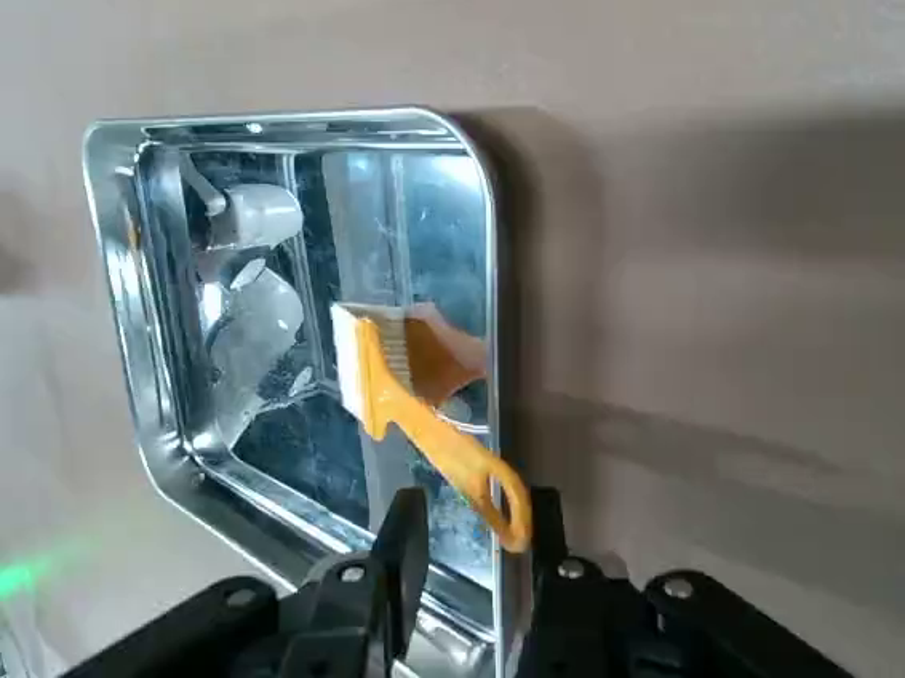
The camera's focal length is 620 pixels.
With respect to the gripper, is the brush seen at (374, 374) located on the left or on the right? Left for the brush seen at (374, 374).
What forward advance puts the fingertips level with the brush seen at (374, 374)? Roughly 39 millimetres.
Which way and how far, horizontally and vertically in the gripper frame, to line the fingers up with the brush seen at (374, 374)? Move the gripper 35 millimetres to the left and 26 millimetres up.
